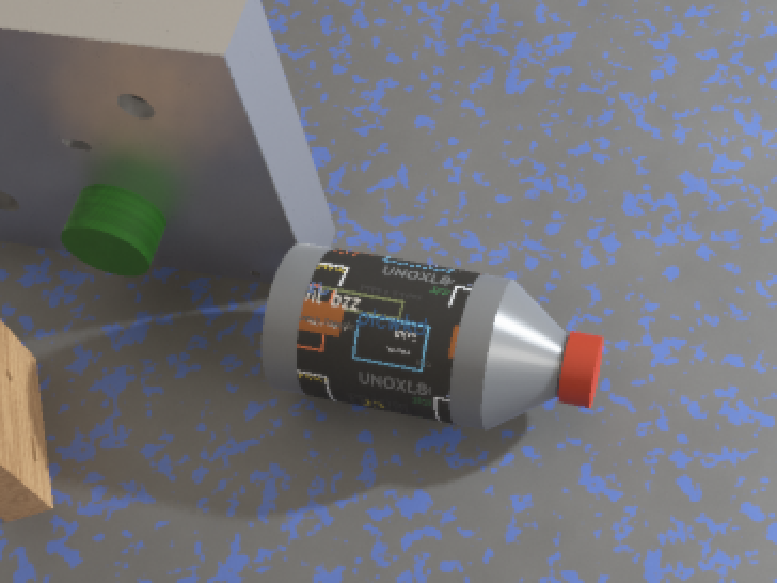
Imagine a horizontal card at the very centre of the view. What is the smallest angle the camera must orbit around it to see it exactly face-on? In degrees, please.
31
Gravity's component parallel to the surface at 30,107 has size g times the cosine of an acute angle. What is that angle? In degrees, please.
0
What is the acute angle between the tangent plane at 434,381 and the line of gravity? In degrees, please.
35
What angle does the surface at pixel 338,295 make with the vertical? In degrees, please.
85
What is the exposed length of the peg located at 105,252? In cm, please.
2
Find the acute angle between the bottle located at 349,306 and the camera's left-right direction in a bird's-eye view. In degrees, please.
16
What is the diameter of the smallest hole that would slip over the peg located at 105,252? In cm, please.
4
